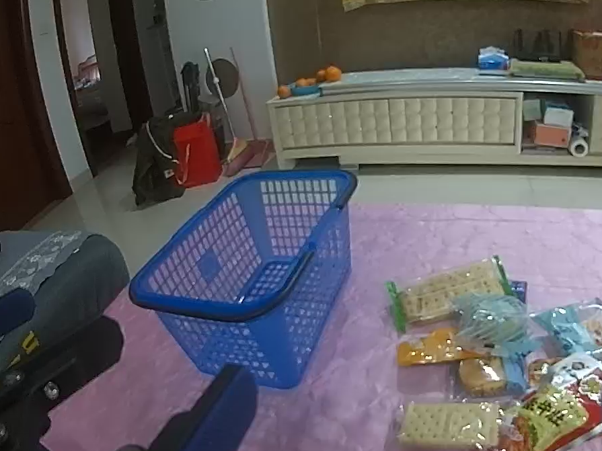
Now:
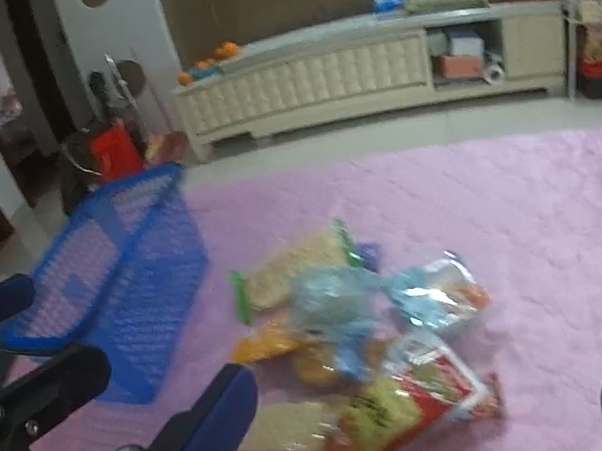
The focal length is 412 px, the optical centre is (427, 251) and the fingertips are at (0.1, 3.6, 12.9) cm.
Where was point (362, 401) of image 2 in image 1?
[537, 404]
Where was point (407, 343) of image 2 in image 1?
[572, 363]
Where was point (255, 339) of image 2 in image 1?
[416, 345]
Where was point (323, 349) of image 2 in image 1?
[490, 361]
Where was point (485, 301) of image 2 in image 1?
out of view
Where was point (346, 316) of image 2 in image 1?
[516, 336]
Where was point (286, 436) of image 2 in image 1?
[461, 430]
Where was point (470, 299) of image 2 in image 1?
out of view
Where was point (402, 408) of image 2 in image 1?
[574, 412]
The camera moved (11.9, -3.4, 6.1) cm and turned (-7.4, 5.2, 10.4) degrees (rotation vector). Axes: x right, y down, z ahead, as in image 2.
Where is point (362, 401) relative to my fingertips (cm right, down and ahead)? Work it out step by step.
Match in image 1: (537, 404)
Lens distortion: too large to triangulate
Estimated depth ~ 26.0 cm
Right of the camera ~ -4.4 cm
Down from the camera ~ 10.0 cm
Offset = (right, down, depth) - fingertips = (-4.4, 10.0, 26.0) - (0.1, 3.6, 12.9) = (-4.5, 6.4, 13.1) cm
Between the fingers? no
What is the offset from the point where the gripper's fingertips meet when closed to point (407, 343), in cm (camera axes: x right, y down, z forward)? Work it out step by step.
Match in image 1: (572, 363)
Lens distortion: too large to triangulate
Estimated depth ~ 28.9 cm
Right of the camera = (x - centre x) * depth / focal length = (407 - 427) * 28.9 / 412 = -1.4 cm
Down from the camera = (y - centre y) * depth / focal length = (343 - 251) * 28.9 / 412 = 6.5 cm
Offset = (right, down, depth) - fingertips = (-1.4, 6.5, 28.9) - (0.1, 3.6, 12.9) = (-1.5, 2.9, 16.0) cm
Between the fingers? no
